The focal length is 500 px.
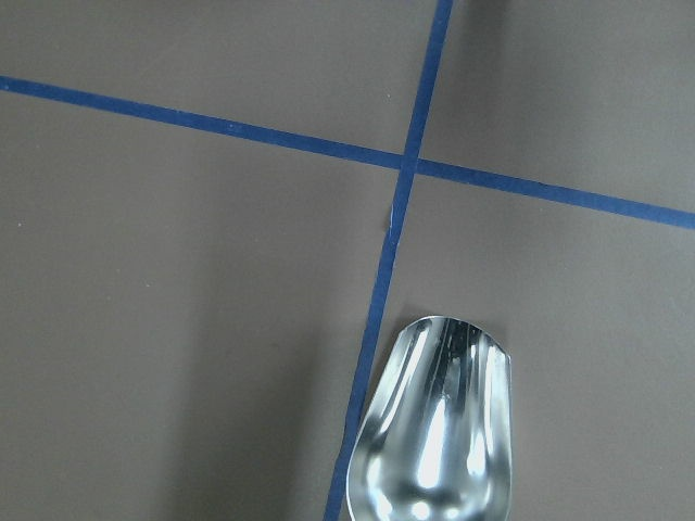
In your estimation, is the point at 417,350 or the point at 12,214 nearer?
the point at 417,350

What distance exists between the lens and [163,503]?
352 mm

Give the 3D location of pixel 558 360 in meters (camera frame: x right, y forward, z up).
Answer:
(0.138, 0.331, -0.067)

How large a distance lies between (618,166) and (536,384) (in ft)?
0.498

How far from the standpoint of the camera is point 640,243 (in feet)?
1.067

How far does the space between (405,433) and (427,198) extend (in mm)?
153

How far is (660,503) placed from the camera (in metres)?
0.328

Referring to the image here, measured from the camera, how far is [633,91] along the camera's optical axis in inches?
12.74

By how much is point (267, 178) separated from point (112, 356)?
166 millimetres

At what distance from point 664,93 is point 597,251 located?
109mm

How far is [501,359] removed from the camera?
0.323 metres

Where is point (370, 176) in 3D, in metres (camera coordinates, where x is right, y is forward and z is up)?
(0.015, 0.337, 0.055)

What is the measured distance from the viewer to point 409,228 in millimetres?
336

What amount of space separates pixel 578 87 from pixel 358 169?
152 mm

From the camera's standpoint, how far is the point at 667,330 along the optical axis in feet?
1.067

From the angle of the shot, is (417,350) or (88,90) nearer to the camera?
(417,350)

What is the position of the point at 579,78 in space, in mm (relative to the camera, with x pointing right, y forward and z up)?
(150, 326, 117)

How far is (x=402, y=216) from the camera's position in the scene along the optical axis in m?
0.336

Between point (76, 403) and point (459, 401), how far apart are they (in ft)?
0.871

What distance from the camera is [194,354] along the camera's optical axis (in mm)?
348

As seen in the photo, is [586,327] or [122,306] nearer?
[586,327]
